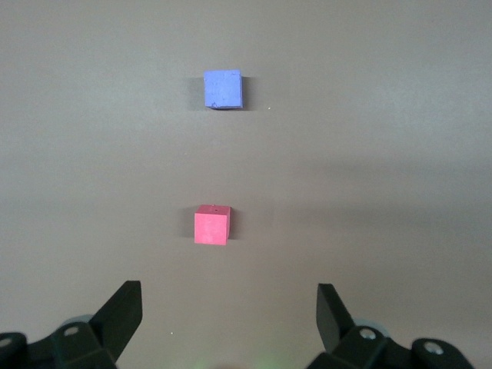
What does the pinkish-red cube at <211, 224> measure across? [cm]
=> I'd estimate 6.6 centimetres.
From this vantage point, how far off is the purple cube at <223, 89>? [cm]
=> Close to 50.5 centimetres.
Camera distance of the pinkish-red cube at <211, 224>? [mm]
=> About 552 millimetres.
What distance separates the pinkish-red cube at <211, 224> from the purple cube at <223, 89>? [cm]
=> They're about 24.1 centimetres apart.
